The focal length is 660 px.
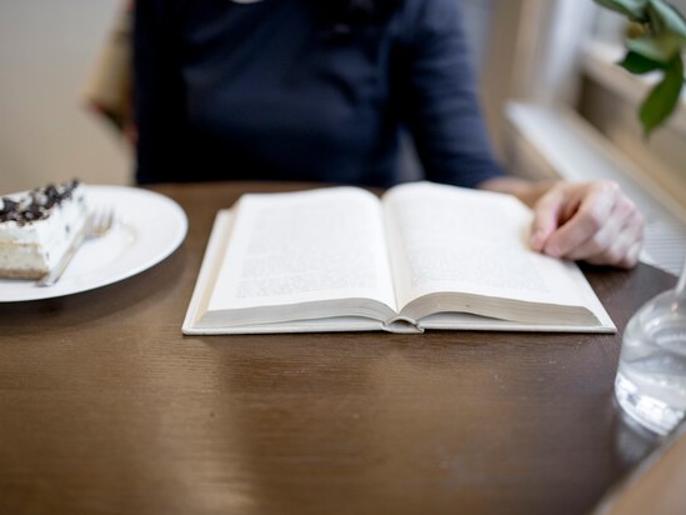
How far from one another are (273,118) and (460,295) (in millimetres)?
617

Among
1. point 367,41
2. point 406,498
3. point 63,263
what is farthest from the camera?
point 367,41

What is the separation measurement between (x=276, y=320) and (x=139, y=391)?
0.15 m

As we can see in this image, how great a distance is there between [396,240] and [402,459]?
328 millimetres

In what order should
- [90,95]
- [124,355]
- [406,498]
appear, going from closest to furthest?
[406,498] < [124,355] < [90,95]

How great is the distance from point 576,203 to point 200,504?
1.80ft

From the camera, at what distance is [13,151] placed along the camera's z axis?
229cm

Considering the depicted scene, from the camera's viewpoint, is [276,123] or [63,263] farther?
[276,123]

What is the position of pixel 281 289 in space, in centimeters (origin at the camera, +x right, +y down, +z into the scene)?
(-6, 3, 67)

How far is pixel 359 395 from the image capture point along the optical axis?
22.2 inches

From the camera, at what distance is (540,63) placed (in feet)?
5.43

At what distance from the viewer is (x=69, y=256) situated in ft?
2.50

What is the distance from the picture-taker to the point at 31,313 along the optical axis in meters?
0.68

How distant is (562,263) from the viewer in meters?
0.75

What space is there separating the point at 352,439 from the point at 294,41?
2.69 feet

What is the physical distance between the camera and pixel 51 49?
2129mm

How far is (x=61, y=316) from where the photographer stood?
0.68 metres

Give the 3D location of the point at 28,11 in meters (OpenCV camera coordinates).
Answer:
(-0.99, -0.77, 2.06)

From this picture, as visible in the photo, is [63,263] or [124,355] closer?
[124,355]

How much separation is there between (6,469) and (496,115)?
178cm

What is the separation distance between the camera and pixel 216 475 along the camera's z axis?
19.1 inches

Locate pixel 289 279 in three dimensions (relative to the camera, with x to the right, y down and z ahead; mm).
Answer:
(-56, 23, 688)
